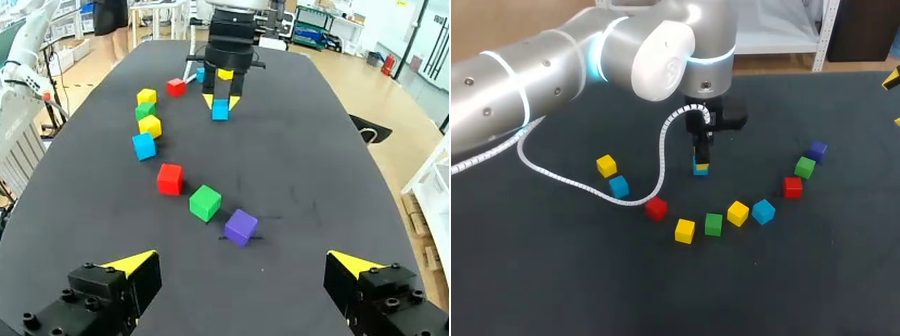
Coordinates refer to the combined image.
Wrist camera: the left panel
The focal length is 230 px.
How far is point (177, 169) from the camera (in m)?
0.304
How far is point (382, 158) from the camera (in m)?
1.727
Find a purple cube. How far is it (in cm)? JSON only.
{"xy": [240, 227], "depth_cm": 26.3}
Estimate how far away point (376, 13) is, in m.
3.160
